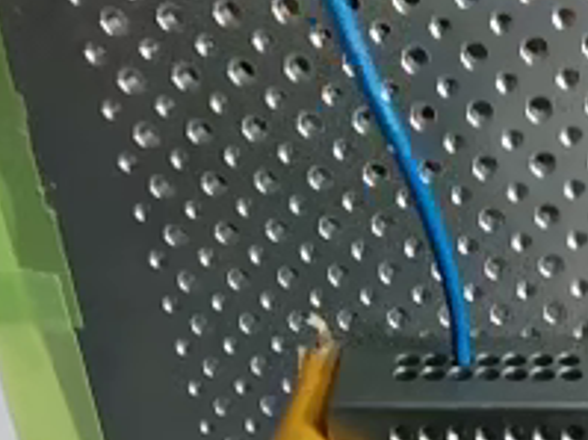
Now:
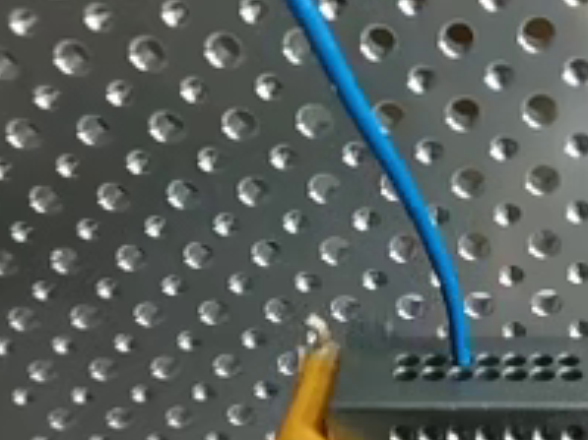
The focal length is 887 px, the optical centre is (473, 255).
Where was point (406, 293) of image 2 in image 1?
hidden
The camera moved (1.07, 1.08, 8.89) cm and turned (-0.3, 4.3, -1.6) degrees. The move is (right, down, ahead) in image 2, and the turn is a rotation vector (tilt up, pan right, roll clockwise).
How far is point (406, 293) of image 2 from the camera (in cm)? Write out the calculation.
Match in image 1: hidden, so can't triangulate
Depth ≈ 26.4 cm
